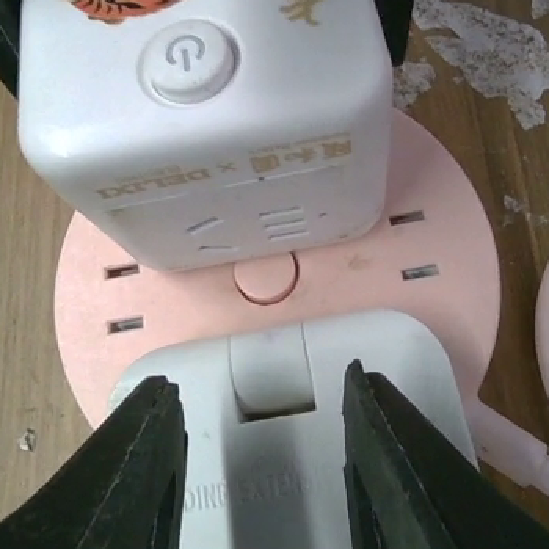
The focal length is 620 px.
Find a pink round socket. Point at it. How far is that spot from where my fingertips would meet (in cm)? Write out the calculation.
Where the fingertips would meet: pixel (264, 409), depth: about 9.6 cm
Pink round socket: pixel (427, 265), depth: about 13.2 cm
Ahead = object depth - fingertip depth = 13.2 - 9.6 = 3.6 cm
Right of the fingertips: about 3.5 cm
Down from the fingertips: about -1.8 cm
Total distance = sqrt(ahead^2 + right^2 + down^2) = sqrt(3.6^2 + 3.5^2 + (-1.8)^2) = 5.3 cm
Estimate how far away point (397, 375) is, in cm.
10.9
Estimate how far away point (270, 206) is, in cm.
10.7
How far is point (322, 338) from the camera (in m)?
0.113
